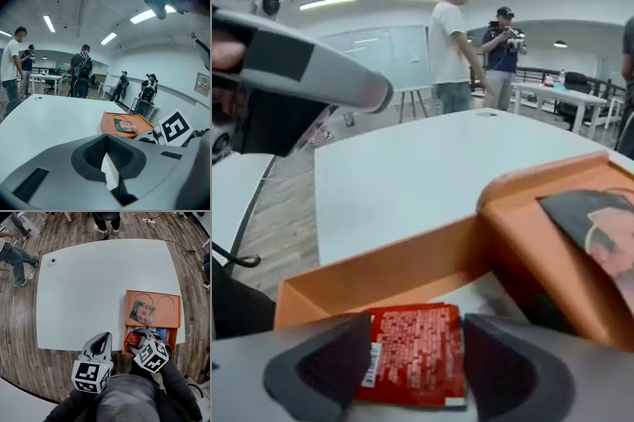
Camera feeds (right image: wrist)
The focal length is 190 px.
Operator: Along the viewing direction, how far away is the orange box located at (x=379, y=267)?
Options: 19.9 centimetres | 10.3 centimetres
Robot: 10.3 centimetres
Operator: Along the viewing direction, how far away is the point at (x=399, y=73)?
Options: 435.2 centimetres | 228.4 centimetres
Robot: 435.2 centimetres
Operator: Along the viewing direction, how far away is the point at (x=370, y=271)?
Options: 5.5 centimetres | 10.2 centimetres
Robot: 10.2 centimetres
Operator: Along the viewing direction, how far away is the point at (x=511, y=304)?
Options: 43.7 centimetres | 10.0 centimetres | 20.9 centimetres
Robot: 10.0 centimetres
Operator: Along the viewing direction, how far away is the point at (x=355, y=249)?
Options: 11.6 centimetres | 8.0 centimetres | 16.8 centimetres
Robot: 16.8 centimetres
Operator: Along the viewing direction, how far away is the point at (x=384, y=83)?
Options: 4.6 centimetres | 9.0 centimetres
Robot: 9.0 centimetres
